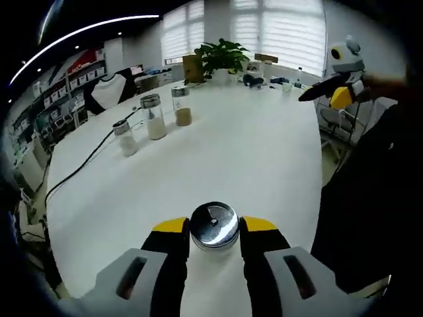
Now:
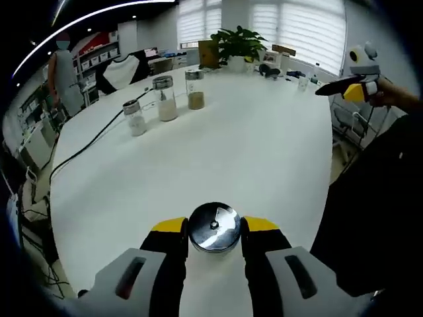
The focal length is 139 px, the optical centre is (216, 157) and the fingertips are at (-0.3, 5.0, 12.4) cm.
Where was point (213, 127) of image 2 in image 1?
[202, 141]
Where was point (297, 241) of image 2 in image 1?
[295, 242]
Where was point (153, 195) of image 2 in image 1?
[149, 211]
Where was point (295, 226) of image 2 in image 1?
[293, 228]
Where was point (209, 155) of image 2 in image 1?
[200, 169]
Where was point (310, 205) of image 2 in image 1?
[305, 207]
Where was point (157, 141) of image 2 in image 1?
[149, 160]
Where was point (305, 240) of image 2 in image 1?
[304, 241]
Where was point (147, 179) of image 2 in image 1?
[142, 197]
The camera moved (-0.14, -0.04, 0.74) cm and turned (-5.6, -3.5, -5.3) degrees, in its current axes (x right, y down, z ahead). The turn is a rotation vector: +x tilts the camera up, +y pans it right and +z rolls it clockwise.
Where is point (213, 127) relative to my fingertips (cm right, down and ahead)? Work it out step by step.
Match in image 1: (202, 141)
Lens distortion: small
Without the rotation = (202, 141) rotated by (5.6, 3.5, 5.3) degrees = (213, 126)
Parallax in y = 126 − 127 = -1 px, too small to triangulate
Depth ≈ 34.4 cm
Right of the camera = (x − centre x) × depth / focal length = (213 − 216) × 34.4 / 139 = -0.7 cm
Down from the camera = (y − centre y) × depth / focal length = (127 − 157) × 34.4 / 139 = -7.4 cm
From the fingertips = (right, down, depth) − fingertips = (-0.7, -7.4, 34.4) − (-0.3, 5.0, 12.4) = (-0.4, -12.4, 22.0) cm
Between the fingers? no
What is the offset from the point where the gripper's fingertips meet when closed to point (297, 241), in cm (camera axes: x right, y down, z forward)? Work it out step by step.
Match in image 1: (295, 242)
Lens distortion: too large to triangulate
Depth ≈ 15.2 cm
Right of the camera ≈ 12.0 cm
Down from the camera ≈ 12.5 cm
From the fingertips = (right, down, depth) − fingertips = (12.0, 12.5, 15.2) − (-0.3, 5.0, 12.4) = (12.3, 7.5, 2.8) cm
Between the fingers? no
